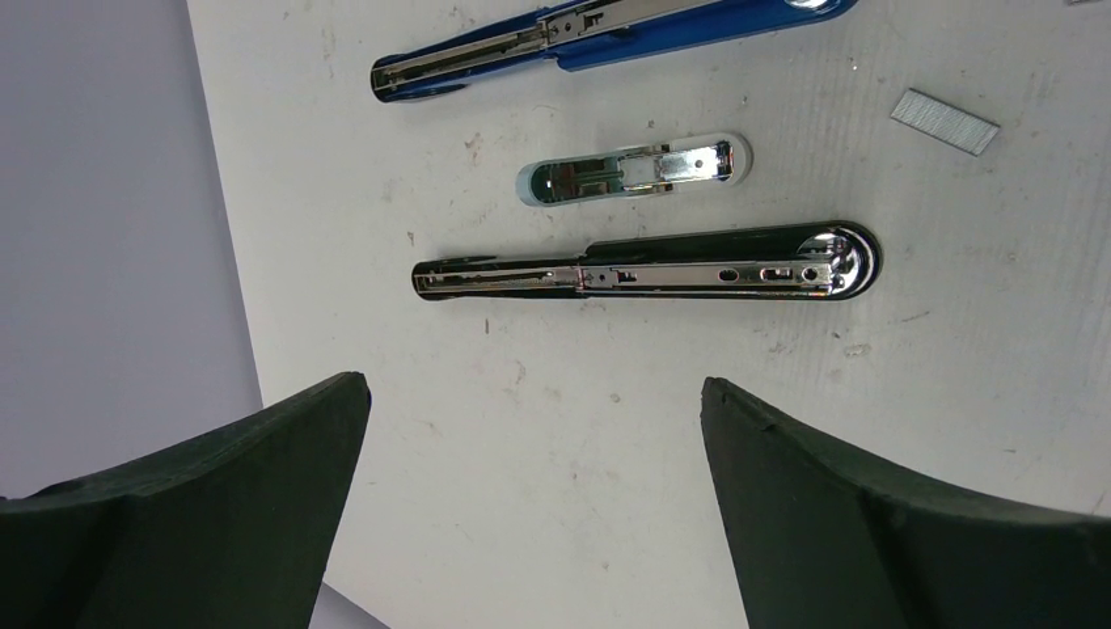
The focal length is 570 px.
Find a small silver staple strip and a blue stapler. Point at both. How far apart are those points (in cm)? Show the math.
Small silver staple strip: pixel (950, 125), depth ~ 22.2 cm
Blue stapler: pixel (588, 33), depth ~ 27.7 cm
Difference in the image plane ~ 15.3 cm
Depth difference = 27.7 - 22.2 = 5.5 cm
Straight-line distance = sqrt(difference in the image plane**2 + depth difference**2) = sqrt(15.3**2 + 5.5**2) = 16.3 cm
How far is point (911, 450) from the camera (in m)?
0.27
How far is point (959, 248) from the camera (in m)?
0.24
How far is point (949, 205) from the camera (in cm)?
23.5
